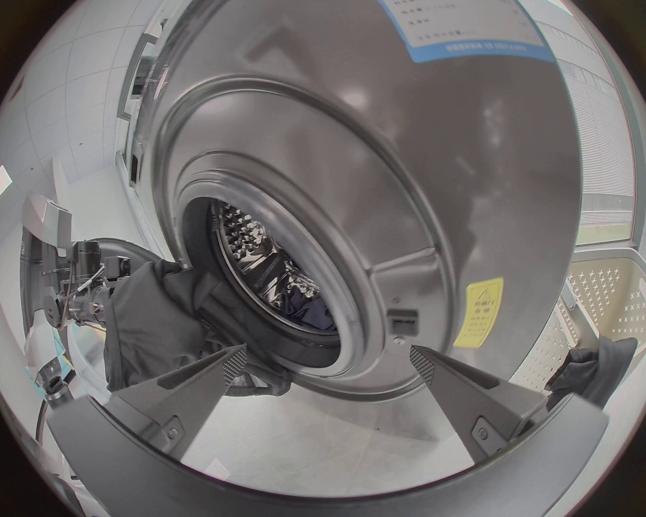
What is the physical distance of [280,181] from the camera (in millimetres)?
103

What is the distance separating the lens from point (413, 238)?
0.260ft

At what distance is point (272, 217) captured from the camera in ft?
0.377

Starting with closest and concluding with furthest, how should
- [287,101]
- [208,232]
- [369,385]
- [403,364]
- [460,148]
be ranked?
[460,148]
[287,101]
[403,364]
[369,385]
[208,232]

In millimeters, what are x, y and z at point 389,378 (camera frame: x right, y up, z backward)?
(71, -129, -160)

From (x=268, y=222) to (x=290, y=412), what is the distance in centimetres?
61.9

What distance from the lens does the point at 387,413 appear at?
221 mm

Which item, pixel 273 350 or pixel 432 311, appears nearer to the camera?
pixel 432 311

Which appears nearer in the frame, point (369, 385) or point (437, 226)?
point (437, 226)

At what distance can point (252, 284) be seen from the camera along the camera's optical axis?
40.1cm

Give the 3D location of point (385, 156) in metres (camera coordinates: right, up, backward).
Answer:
(0.026, 0.043, -0.065)

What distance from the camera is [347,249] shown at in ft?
0.349

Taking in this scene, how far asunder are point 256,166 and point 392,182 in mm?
87

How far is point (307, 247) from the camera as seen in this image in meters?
0.115

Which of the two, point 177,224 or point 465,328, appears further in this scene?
point 177,224

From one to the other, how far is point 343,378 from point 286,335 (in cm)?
16.4

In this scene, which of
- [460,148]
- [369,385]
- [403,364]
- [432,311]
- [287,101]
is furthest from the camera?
[369,385]

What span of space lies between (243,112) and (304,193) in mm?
66

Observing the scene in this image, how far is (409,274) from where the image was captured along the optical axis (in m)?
0.091

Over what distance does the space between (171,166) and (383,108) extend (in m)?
0.238

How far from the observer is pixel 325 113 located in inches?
2.58

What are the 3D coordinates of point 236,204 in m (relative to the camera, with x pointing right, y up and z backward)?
(-0.066, 0.041, -0.124)

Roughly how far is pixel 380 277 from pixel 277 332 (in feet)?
1.021
